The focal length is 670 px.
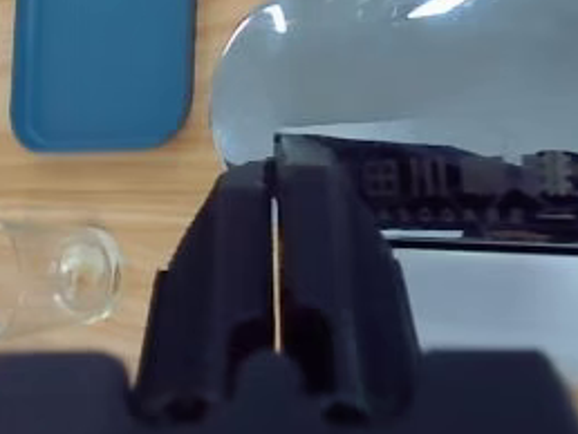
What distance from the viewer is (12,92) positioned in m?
0.49

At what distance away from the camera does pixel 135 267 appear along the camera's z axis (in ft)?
1.42

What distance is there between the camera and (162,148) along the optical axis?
425 millimetres

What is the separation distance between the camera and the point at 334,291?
3.29 inches

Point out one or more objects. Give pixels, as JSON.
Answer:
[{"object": "shiny chrome lever", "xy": [541, 99]}]

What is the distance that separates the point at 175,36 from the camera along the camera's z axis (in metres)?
0.42
